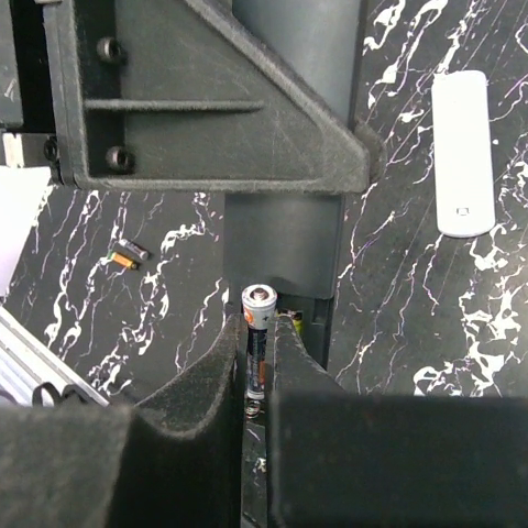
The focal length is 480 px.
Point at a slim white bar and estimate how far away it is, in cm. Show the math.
Location: (464, 154)
Opposite edges: (458, 72), (467, 236)
Apparent span = √((467 - 458)² + (236 - 72)²) = 164 px
Actual span ≈ 14.5 cm
Distance from the camera = focal length · actual span / apparent span = 480 · 14.5 / 164 = 42.4 cm
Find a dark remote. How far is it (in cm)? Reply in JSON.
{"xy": [281, 248], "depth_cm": 14.4}
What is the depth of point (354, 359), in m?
0.437
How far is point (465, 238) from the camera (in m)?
0.404
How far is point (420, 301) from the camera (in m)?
0.416
